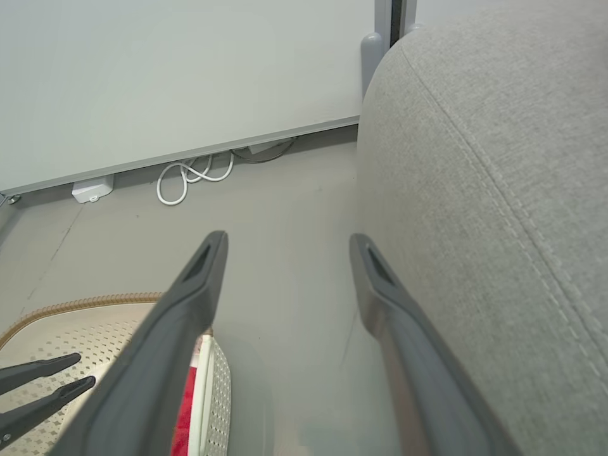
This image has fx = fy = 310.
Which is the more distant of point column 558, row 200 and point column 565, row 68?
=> Point column 565, row 68
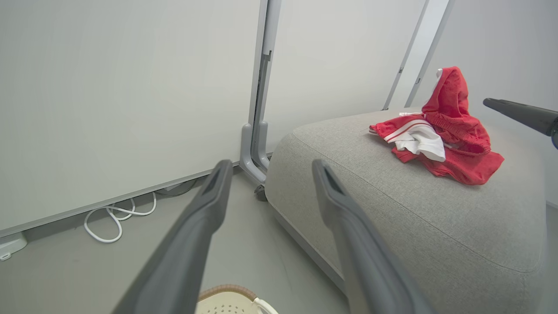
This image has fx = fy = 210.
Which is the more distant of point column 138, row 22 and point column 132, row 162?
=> Point column 132, row 162
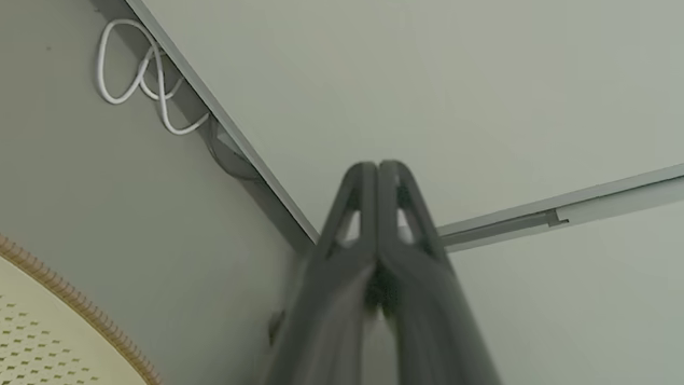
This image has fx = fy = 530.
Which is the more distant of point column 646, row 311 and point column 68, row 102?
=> Point column 646, row 311
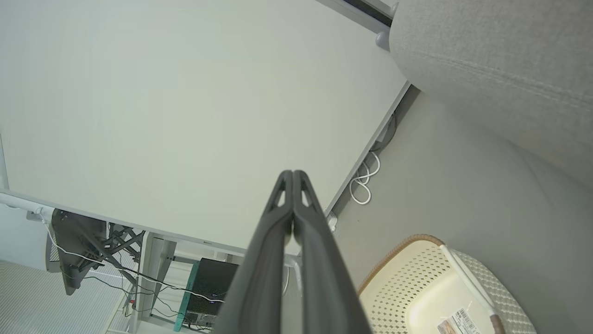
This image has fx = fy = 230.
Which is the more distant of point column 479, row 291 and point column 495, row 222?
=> Point column 495, row 222
